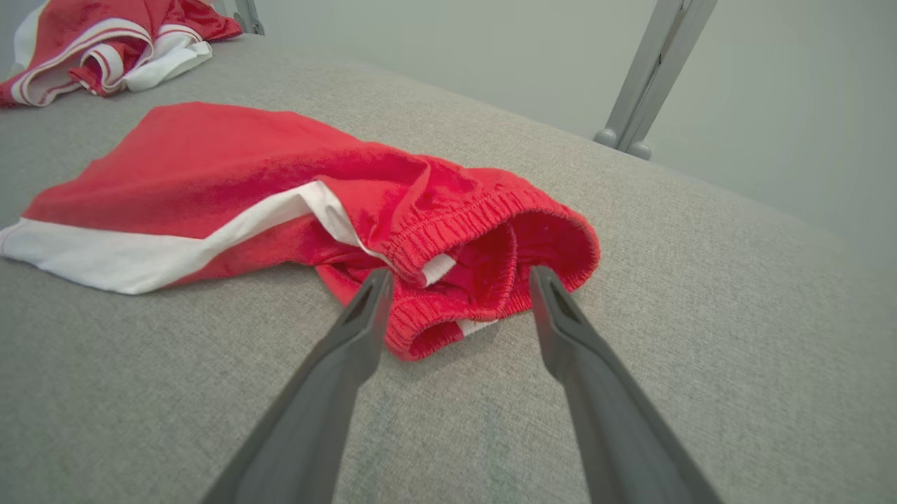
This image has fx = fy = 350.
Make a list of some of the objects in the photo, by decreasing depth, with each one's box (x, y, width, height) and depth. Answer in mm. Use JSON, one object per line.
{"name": "grey metal post", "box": [594, 0, 123, 160], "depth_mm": 515}
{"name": "red and white garment", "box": [0, 103, 599, 257], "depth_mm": 179}

